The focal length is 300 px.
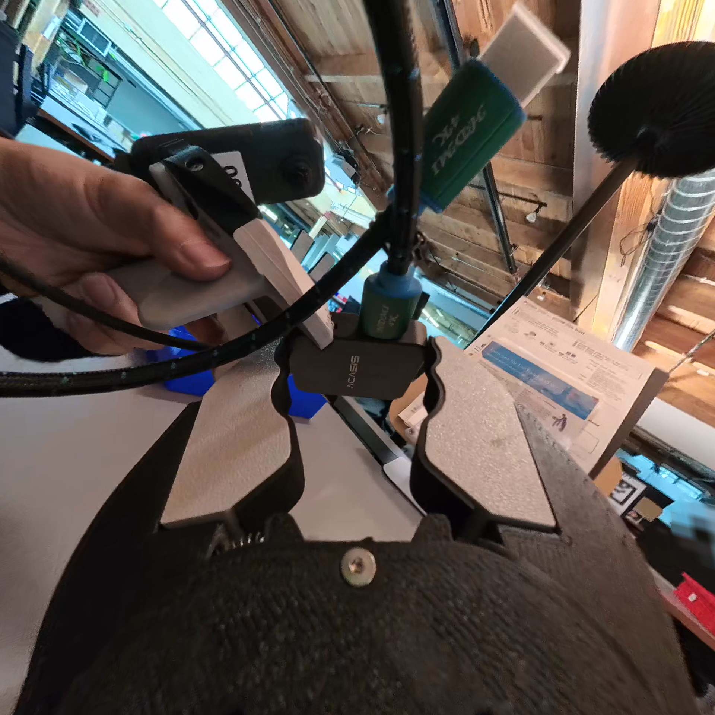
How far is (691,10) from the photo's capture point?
1359mm

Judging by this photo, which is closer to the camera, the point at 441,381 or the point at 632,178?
the point at 441,381

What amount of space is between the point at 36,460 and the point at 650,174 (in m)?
1.558

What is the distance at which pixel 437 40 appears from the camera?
2883 millimetres

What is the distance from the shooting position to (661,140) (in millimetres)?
873

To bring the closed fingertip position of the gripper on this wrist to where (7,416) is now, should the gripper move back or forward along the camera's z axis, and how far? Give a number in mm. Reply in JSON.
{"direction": "forward", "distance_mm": 80}

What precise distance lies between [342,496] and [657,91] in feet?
4.213

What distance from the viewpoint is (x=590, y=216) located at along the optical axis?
0.898m

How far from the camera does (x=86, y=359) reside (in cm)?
32.9

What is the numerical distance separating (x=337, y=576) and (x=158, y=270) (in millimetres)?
147

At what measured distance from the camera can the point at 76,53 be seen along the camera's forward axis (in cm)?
424.9

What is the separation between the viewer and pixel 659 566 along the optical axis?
1.810 meters

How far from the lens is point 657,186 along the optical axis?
86.77 inches

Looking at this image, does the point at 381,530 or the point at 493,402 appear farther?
the point at 381,530

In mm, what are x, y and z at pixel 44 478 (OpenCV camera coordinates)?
(-216, 84, 207)

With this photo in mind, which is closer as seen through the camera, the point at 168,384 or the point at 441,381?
the point at 441,381

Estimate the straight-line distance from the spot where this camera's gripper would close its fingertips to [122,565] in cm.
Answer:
11.0

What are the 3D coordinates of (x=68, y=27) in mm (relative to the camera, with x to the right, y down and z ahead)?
(-3974, -4532, 4123)

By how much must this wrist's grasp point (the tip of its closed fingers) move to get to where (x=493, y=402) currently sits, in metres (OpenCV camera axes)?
(0.041, 0.022, -0.055)

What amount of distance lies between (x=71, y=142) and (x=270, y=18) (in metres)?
3.625

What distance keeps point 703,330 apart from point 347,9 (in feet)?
19.058

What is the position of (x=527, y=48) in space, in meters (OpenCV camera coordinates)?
(0.040, -0.073, 0.071)

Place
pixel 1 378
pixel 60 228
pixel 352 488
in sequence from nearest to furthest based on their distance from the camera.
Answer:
pixel 1 378 < pixel 60 228 < pixel 352 488

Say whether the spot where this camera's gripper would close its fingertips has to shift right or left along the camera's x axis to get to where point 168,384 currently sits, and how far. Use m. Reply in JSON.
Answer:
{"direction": "left", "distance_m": 0.229}

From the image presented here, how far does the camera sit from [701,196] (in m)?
1.758

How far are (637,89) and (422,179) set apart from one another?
1.265 metres

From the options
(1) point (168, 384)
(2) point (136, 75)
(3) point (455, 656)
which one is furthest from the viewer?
(2) point (136, 75)
